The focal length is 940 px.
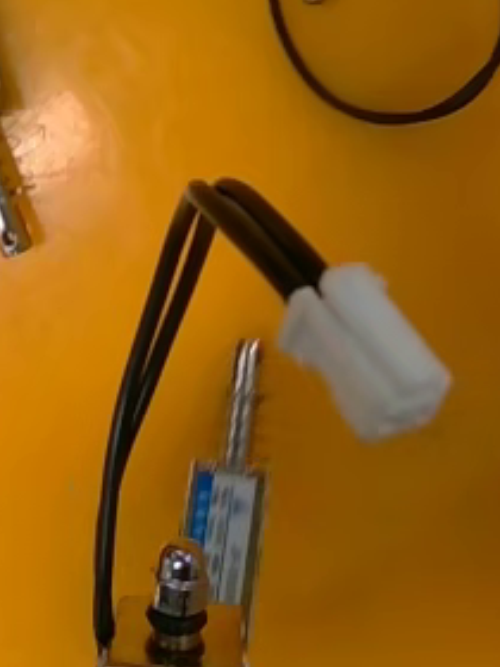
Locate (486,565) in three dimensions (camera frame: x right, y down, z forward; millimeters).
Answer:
(46, 45, 187)

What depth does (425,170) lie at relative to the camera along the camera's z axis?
168 millimetres

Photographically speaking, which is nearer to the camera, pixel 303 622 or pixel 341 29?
pixel 341 29

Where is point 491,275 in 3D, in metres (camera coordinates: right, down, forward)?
(0.043, -0.011, 0.174)

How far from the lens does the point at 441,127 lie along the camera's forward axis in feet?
0.547

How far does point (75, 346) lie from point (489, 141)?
3.23 inches

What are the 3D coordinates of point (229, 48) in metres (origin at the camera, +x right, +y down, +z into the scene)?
(-0.004, -0.049, 0.160)

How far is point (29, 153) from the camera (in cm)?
16.0

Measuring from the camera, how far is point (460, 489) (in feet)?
0.601

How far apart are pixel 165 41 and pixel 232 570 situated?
9.6cm

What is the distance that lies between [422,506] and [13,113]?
10.5cm

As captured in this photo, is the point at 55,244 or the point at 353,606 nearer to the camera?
the point at 55,244

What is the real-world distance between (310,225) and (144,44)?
43mm

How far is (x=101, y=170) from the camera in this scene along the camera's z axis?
0.162 m

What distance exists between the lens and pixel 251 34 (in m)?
0.160

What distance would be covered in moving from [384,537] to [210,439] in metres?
0.039

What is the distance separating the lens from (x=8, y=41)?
0.511 ft

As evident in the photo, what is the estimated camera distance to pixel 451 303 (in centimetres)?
17.4

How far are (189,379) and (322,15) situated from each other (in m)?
0.068

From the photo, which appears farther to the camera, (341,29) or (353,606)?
(353,606)

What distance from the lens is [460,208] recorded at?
0.170 meters
